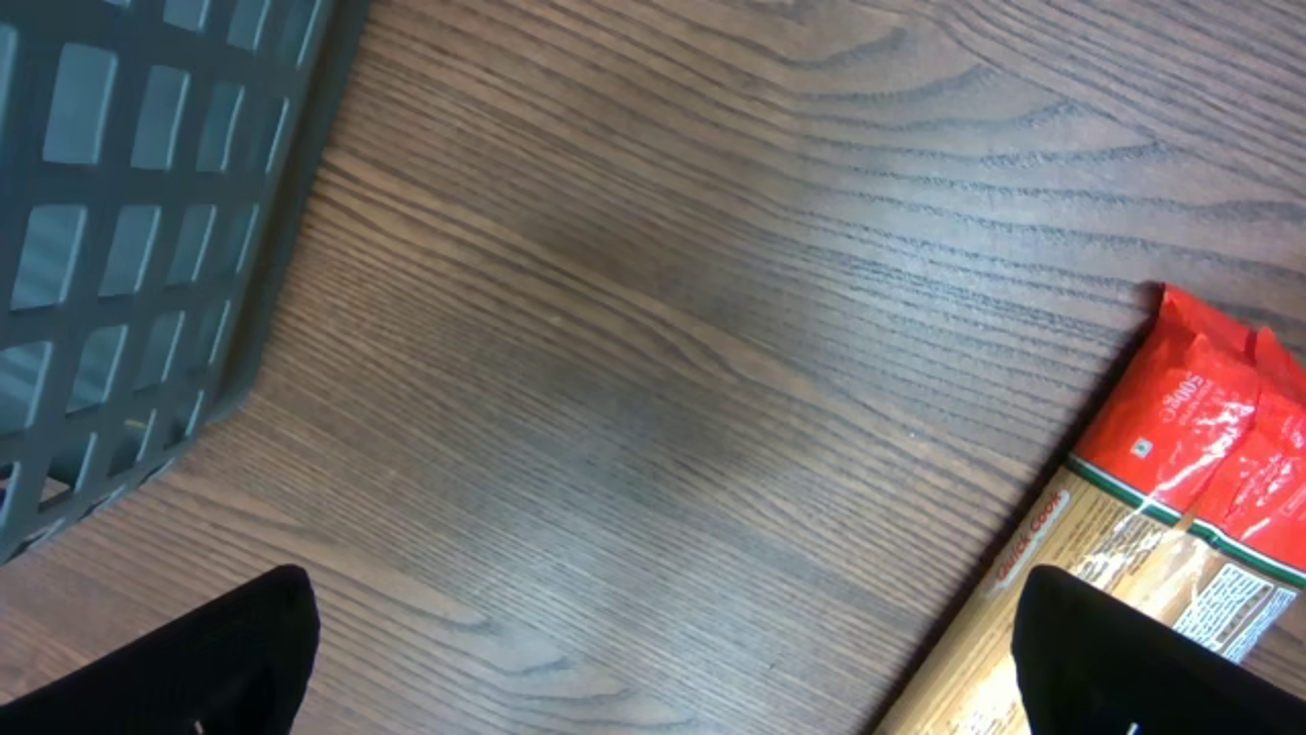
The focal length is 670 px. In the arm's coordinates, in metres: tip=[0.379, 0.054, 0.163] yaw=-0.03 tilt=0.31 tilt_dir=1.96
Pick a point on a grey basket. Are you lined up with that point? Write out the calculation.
Grey basket: pixel (170, 94)
Where the gripper would land: (709, 380)
Error right in the picture: about -0.132 m
Error up in the picture: about 0.087 m
Picture right, in the arm's axes = (cos(yaw), sin(yaw)) = (cos(-0.03), sin(-0.03)) = (1.000, -0.030)
Picture up, in the arm's axes = (-sin(yaw), cos(yaw)) = (0.030, 1.000)
Move = error right * picture right + error up * picture up = -0.132 * (1.000, -0.030) + 0.087 * (0.030, 1.000) = (-0.129, 0.091) m
New position = tip + move = (0.379, 0.054) + (-0.129, 0.091) = (0.250, 0.145) m
Distance to move = sqrt((-0.129)^2 + 0.091^2) = 0.158 m
Lined up (within 0.02 m)? 0.158 >= 0.02, so no
